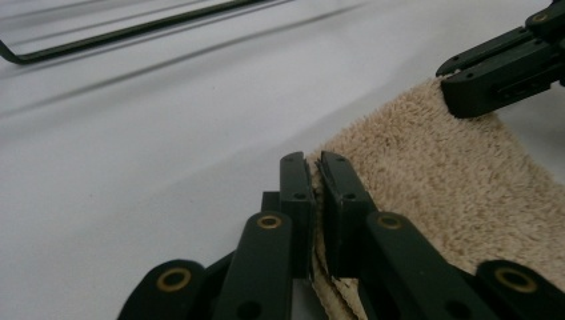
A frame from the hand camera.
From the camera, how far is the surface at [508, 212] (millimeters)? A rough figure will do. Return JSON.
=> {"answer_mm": 118}
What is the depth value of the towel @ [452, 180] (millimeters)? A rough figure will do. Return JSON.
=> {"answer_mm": 123}
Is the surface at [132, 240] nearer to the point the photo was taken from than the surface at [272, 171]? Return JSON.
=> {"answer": true}
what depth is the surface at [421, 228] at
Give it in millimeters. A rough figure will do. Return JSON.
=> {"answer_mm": 108}
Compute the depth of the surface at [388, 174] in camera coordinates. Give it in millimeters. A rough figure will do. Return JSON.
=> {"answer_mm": 120}
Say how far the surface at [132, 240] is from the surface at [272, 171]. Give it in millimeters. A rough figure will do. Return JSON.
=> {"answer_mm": 63}
